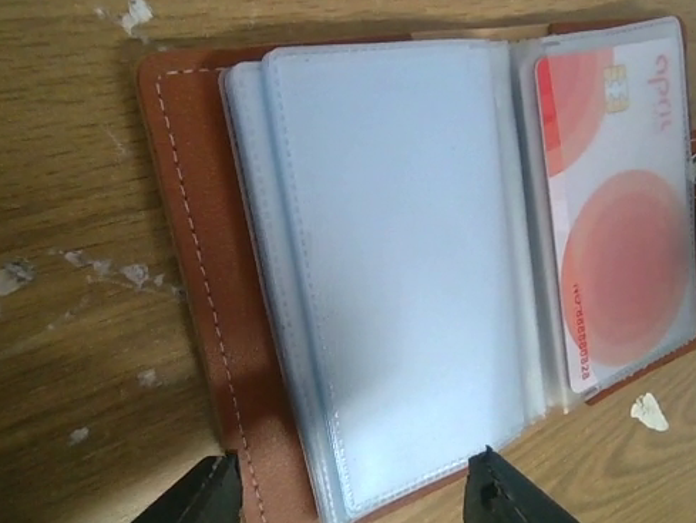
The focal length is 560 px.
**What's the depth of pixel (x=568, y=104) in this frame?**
5 inches

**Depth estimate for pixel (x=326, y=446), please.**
4 inches

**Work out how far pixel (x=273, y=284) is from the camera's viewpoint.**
4 inches

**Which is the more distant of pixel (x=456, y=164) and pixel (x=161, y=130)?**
pixel (x=456, y=164)

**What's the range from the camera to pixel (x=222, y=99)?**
4 inches

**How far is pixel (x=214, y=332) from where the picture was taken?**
4 inches

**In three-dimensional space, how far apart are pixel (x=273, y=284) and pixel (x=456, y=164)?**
2 inches

